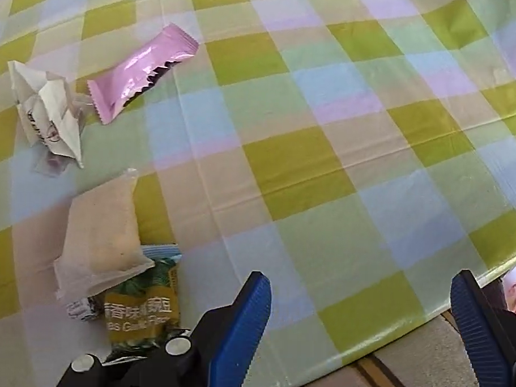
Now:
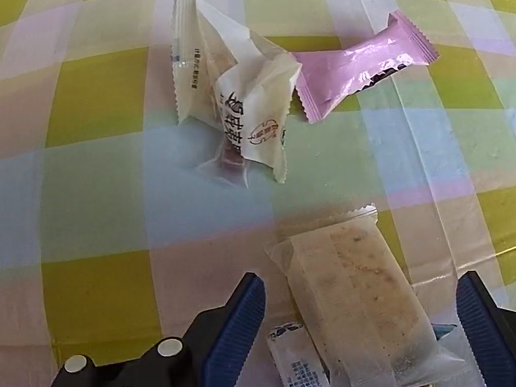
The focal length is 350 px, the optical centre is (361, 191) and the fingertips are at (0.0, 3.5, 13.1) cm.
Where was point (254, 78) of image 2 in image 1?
[35, 99]
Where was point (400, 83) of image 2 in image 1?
[181, 77]
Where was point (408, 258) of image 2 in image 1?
[168, 206]
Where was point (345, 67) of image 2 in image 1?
[121, 77]
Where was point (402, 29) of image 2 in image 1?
[165, 36]
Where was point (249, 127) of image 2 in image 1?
[45, 131]
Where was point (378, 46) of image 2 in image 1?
[142, 54]
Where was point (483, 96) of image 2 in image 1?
[266, 66]
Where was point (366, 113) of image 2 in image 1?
[148, 106]
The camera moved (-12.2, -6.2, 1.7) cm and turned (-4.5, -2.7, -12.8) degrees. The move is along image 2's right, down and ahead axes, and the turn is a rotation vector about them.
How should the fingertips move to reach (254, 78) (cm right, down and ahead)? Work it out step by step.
Match in image 1: (35, 99)
Lens distortion: too large to triangulate
Depth by eye ≈ 11.5 cm
Right of the camera ≈ -3.8 cm
Down from the camera ≈ -4.0 cm
Offset = (right, down, depth) - fingertips = (-3.8, -4.0, 11.5) - (0.0, 3.5, 13.1) = (-3.8, -7.5, -1.6) cm
Is that point where the fingertips would close? no
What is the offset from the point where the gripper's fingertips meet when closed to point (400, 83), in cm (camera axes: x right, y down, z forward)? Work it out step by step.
Match in image 1: (181, 77)
Lens distortion: too large to triangulate
Depth by eye ≈ 20.3 cm
Right of the camera ≈ 2.3 cm
Down from the camera ≈ -6.5 cm
Offset = (right, down, depth) - fingertips = (2.3, -6.5, 20.3) - (0.0, 3.5, 13.1) = (2.3, -10.0, 7.2) cm
Is that point where the fingertips would close? no
